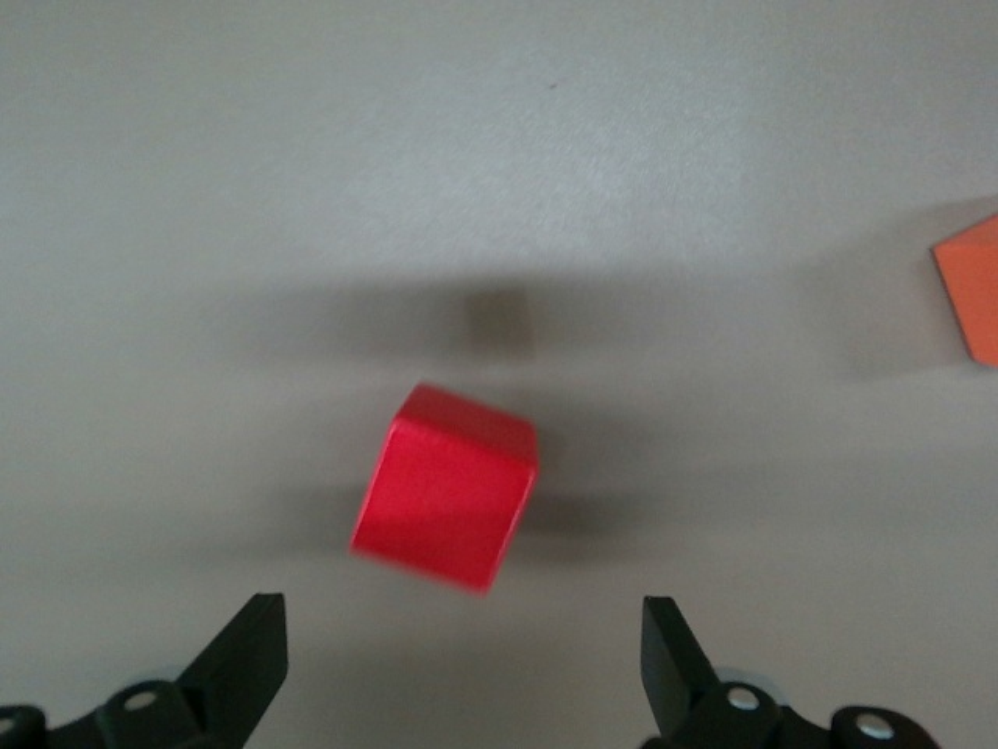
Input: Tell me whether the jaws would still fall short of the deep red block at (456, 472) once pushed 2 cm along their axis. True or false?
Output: true
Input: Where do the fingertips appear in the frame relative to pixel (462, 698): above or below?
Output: above
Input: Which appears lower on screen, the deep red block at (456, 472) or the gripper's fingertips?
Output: the gripper's fingertips
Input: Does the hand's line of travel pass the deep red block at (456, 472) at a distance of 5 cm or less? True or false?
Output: true
